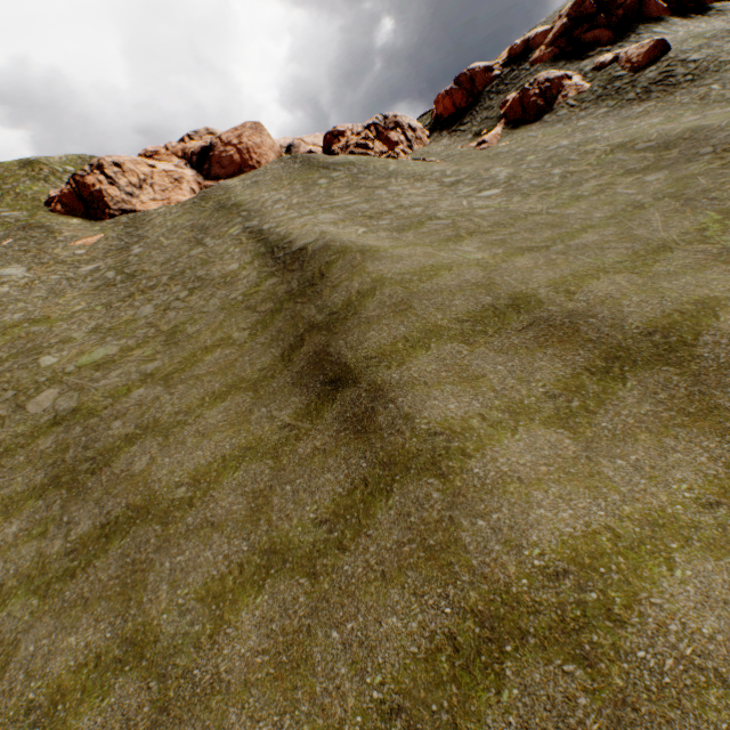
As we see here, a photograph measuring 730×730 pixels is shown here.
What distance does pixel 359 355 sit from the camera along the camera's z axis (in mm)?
10500

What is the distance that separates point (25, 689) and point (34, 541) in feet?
13.1

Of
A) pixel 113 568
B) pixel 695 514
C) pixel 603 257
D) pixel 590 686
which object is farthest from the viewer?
pixel 603 257

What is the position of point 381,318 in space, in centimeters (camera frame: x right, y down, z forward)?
(52, -146, 1157)

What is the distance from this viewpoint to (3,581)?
9.12 metres

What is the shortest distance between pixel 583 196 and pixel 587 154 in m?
6.95

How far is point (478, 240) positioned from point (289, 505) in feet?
44.2

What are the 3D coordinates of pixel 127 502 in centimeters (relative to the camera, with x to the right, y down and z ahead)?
(-634, 366, 973)

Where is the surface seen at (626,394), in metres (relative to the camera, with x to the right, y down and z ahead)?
(5.87, 0.65, 8.19)

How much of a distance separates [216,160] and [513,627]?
47981mm

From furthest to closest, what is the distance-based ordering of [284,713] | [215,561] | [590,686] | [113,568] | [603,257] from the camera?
1. [603,257]
2. [113,568]
3. [215,561]
4. [284,713]
5. [590,686]

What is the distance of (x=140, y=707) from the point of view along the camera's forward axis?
616 centimetres

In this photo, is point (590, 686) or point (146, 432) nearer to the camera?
point (590, 686)

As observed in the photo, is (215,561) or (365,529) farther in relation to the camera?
(215,561)

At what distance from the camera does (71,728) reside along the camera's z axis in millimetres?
6230

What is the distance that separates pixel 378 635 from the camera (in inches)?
224

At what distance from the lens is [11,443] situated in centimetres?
1327

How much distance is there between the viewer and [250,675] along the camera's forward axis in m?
5.93

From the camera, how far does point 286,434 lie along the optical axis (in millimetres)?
9766

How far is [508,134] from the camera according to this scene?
109 ft

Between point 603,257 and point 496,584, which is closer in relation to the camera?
point 496,584

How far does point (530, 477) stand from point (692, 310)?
6.71m

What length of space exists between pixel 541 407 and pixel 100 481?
40.1ft
